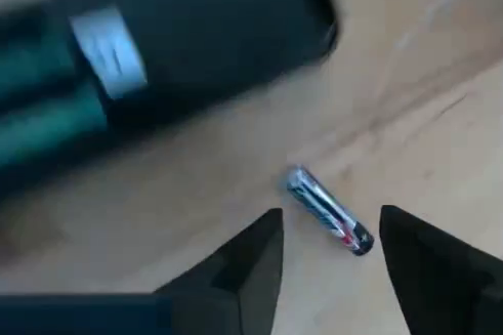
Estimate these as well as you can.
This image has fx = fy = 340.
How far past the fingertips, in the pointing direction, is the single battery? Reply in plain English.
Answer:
Looking down the gripper's axis, the fingertips are behind the single battery by 0.006 m.
